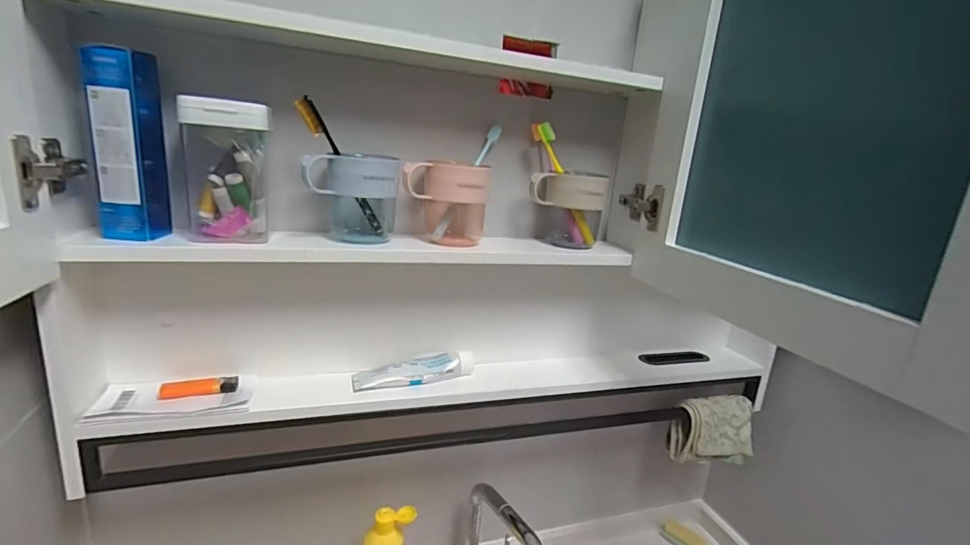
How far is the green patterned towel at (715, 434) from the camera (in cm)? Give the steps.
Opposite edges: (667, 431), (752, 431)
Real size across the view ≈ 14.4 cm
Size in the image = 752 - 667 = 85 px
Focal length ≈ 470 px
Depth = focal length × real size / size in the image = 470 × 14.4 / 85 = 79.6 cm
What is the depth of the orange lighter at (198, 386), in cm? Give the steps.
Opposite edges: (158, 392), (239, 383)
Real size across the view ≈ 9.9 cm
Size in the image = √((239 - 158)² + (392 - 383)²) = 81 px
Depth = focal length × real size / size in the image = 470 × 9.9 / 81 = 57.4 cm
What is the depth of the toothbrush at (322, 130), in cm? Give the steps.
Opposite edges: (301, 98), (381, 235)
Real size across the view ≈ 18.7 cm
Size in the image = √((381 - 301)² + (235 - 98)²) = 159 px
Depth = focal length × real size / size in the image = 470 × 18.7 / 159 = 55.3 cm
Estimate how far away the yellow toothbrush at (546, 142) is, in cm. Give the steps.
Opposite edges: (539, 123), (586, 246)
Real size across the view ≈ 18.1 cm
Size in the image = √((586 - 539)² + (246 - 123)²) = 132 px
Depth = focal length × real size / size in the image = 470 × 18.1 / 132 = 64.4 cm
